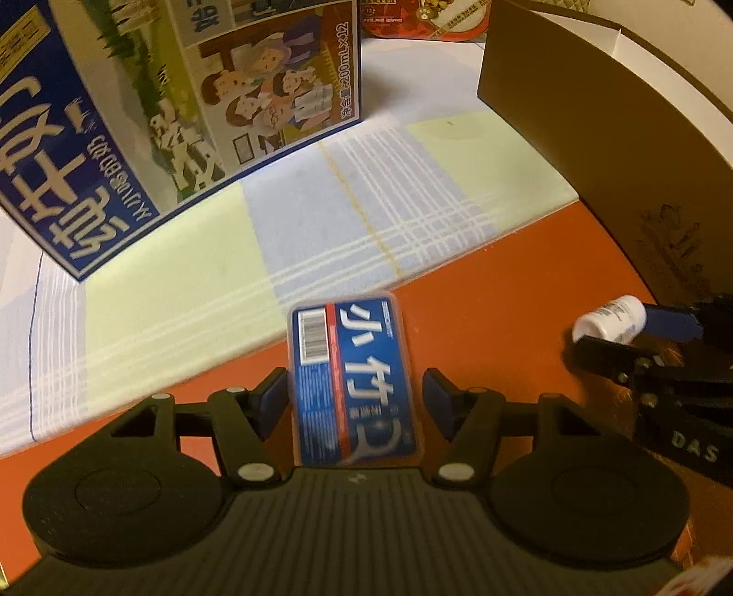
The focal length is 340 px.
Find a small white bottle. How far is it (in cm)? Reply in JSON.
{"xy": [619, 319], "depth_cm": 13.9}
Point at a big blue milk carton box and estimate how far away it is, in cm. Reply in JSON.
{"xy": [133, 108], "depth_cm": 14.8}
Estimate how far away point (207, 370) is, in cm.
17.5
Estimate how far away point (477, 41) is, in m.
0.38
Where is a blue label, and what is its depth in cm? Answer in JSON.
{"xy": [352, 388], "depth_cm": 13.5}
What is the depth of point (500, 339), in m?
0.18
